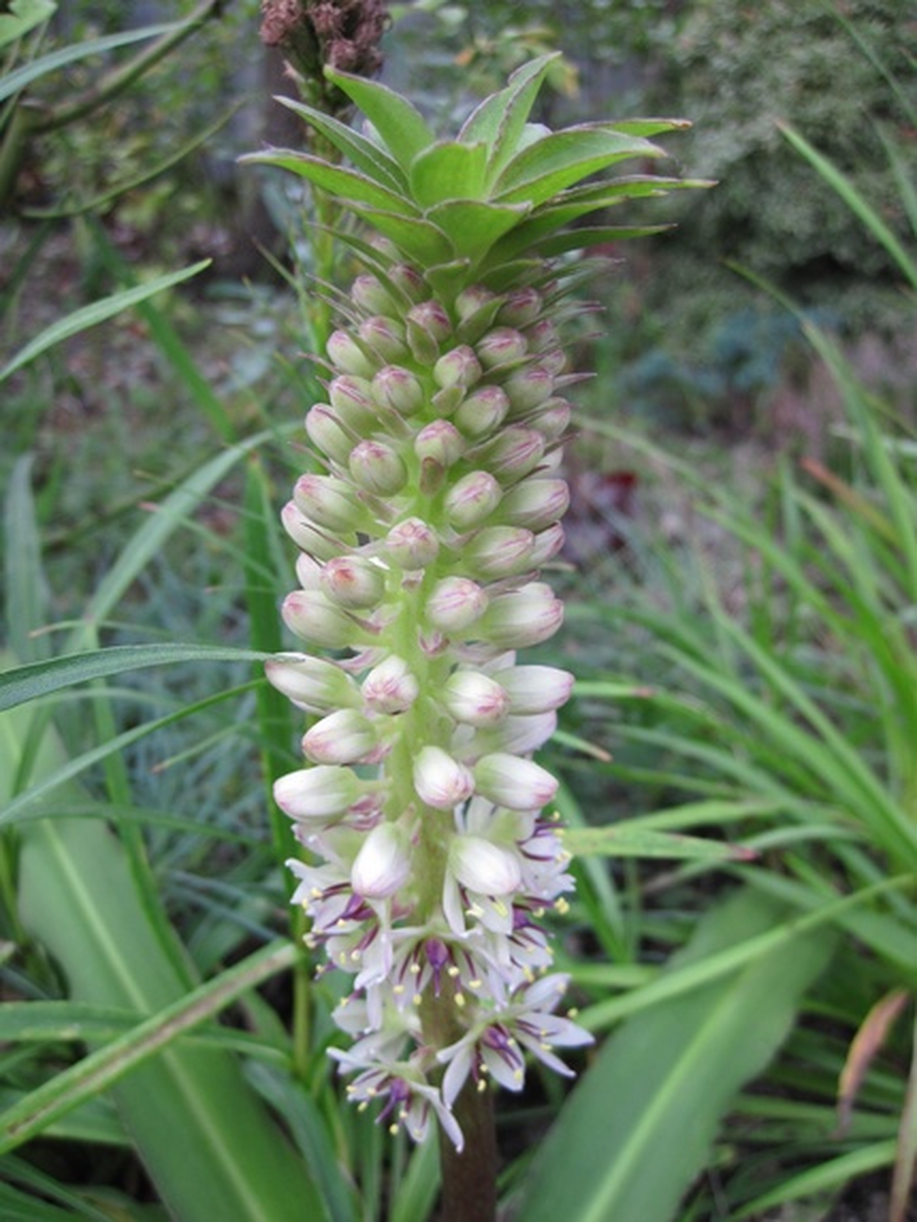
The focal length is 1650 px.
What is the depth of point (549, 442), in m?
0.306
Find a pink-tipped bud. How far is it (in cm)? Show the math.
Pixel: (312, 681)
Endpoints: (265, 664), (359, 700)
Apparent size = sqrt((359 - 265)^2 + (700 - 664)^2) = 101 px
Actual size: about 1.9 cm
Distance from the camera = focal length * actual size / apparent size = 1650 * 1.9 / 101 = 31.0 cm
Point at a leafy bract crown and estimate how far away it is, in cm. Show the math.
Pixel: (476, 180)
Endpoints: (246, 158), (698, 184)
Apparent size = sqrt((698 - 246)^2 + (184 - 158)^2) = 453 px
Actual size: about 7.7 cm
Distance from the camera = focal length * actual size / apparent size = 1650 * 7.7 / 453 = 28.0 cm
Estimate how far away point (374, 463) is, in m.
0.292
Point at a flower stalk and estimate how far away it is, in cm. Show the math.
Pixel: (438, 602)
Endpoints: (446, 1208), (489, 99)
Apparent size = sqrt((489 - 446)^2 + (1208 - 99)^2) = 1110 px
Actual size: about 20.4 cm
Distance from the camera = focal length * actual size / apparent size = 1650 * 20.4 / 1110 = 30.3 cm
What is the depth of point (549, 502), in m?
0.301
